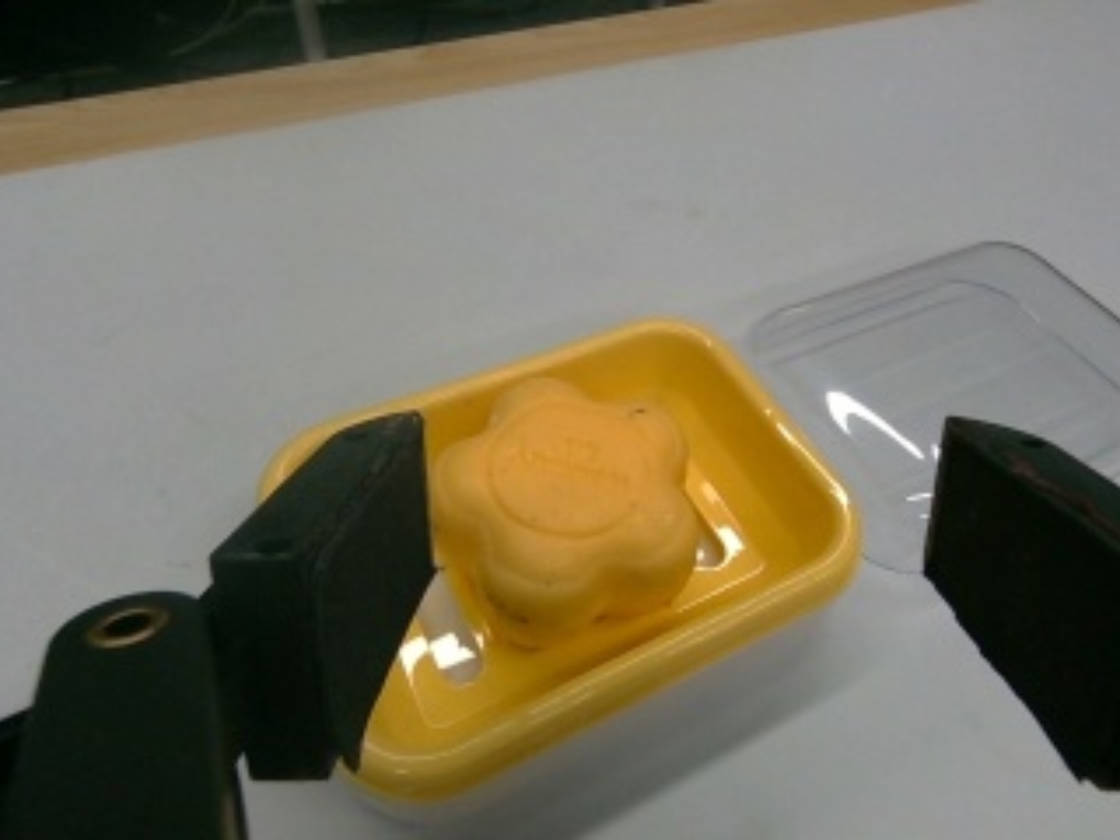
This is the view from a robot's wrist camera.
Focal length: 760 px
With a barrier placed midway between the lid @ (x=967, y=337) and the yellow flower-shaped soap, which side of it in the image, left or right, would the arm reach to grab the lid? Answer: right
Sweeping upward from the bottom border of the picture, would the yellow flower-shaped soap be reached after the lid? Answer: no
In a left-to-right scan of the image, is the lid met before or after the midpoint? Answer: after
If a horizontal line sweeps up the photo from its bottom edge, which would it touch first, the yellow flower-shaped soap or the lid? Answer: the yellow flower-shaped soap
